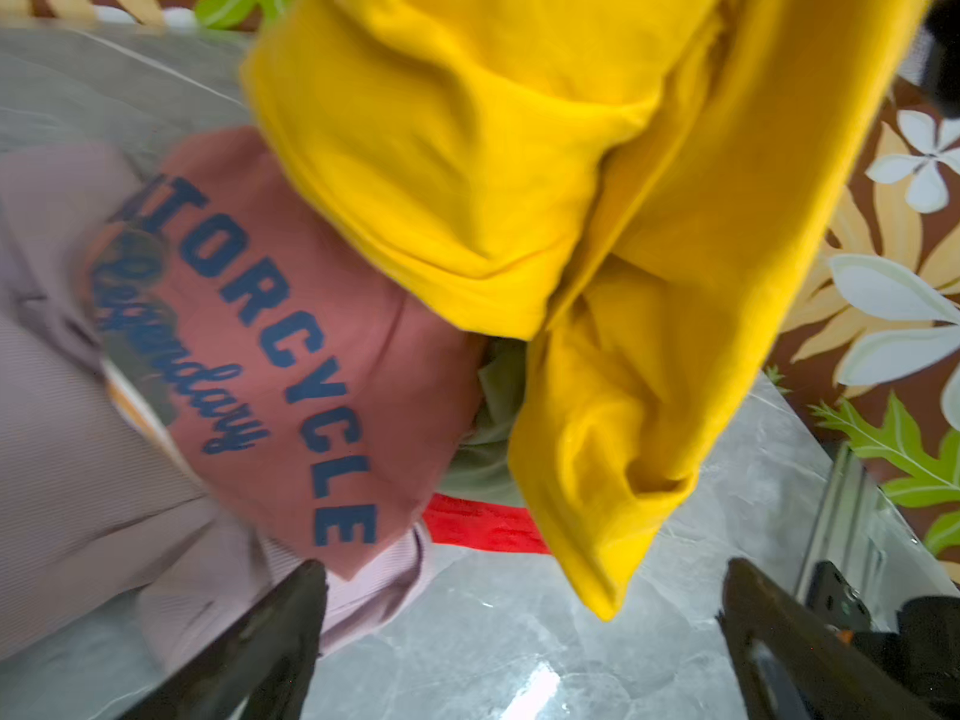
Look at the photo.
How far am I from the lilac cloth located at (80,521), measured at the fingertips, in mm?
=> 215
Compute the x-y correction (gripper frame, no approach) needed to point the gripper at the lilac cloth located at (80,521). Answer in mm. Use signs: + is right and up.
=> (-196, -54)
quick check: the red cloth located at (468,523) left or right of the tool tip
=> left
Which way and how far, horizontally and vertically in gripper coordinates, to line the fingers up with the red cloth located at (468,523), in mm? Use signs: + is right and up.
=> (-35, -126)
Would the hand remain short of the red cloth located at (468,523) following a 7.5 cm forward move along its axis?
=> yes
